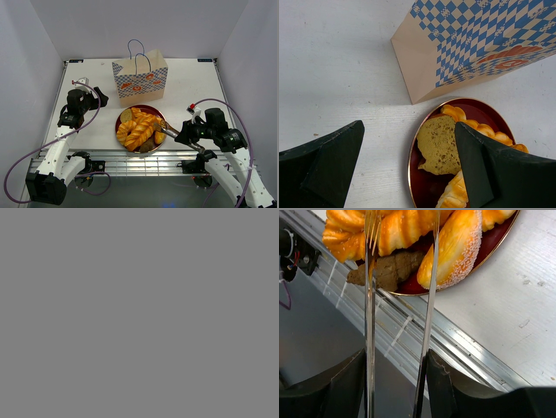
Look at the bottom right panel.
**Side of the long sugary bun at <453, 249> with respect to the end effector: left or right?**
Right

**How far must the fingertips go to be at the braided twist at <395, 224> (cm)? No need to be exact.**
About 18 centimetres

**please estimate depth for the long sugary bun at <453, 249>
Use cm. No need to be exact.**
About 22 centimetres

